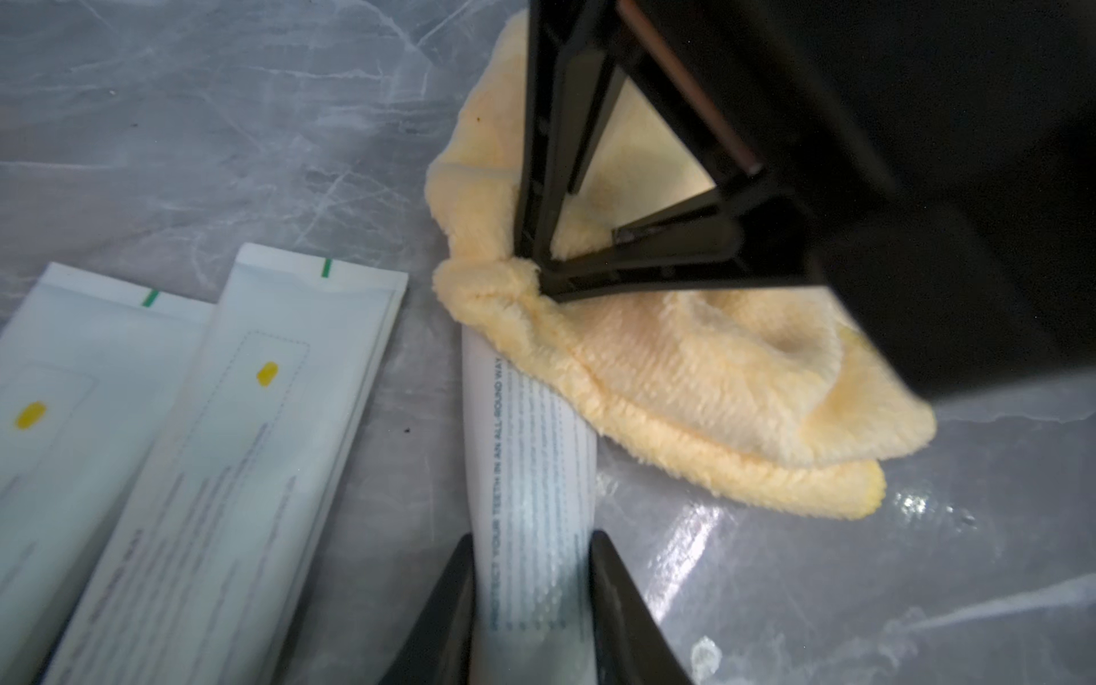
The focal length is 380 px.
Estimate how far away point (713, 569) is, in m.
0.108
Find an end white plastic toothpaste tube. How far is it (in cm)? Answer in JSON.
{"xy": [531, 443], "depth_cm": 9.3}
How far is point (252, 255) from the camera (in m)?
0.115
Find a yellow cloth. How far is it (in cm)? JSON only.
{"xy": [740, 386], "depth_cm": 9.8}
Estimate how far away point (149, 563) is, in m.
0.087
